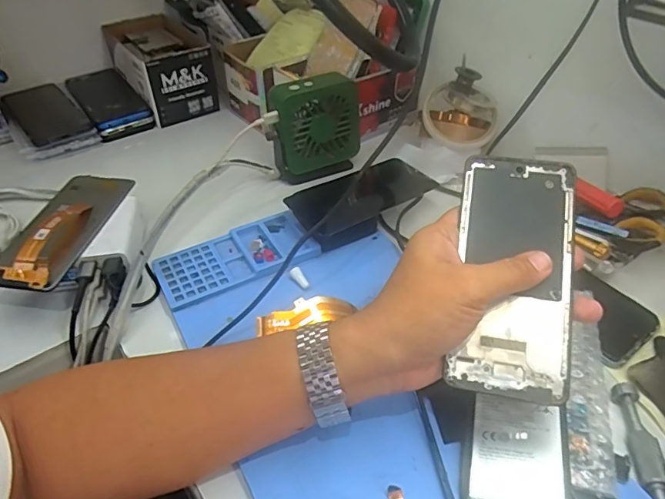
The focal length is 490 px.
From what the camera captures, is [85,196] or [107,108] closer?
[85,196]

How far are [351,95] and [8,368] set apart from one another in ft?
1.38

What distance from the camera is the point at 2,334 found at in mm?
420

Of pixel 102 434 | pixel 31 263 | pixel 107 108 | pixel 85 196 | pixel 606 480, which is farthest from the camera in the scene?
pixel 107 108

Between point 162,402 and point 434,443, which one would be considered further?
point 434,443

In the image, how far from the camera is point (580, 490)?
31.2 centimetres

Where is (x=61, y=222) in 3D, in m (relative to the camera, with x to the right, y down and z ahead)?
(-0.246, -0.025, 0.442)

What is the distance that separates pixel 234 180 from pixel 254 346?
320 millimetres

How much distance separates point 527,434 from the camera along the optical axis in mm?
328

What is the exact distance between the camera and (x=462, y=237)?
0.33 m

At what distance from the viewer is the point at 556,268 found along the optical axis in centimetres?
31.4

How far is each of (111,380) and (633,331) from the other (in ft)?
1.33

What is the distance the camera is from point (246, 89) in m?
0.65

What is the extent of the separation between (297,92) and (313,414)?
0.35 metres

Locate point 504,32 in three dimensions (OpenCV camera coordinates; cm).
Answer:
(19.3, -24.3, 54.7)

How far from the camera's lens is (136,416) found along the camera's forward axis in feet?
0.95

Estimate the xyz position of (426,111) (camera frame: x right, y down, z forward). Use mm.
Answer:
(111, -162, 573)

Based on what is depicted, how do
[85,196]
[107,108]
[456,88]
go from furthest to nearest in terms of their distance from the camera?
[107,108] > [456,88] > [85,196]

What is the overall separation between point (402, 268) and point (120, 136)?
0.51 metres

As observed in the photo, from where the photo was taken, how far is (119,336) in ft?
1.34

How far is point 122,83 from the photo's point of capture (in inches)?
28.26

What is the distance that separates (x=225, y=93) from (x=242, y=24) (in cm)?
9.8

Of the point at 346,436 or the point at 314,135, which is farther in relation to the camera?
the point at 314,135
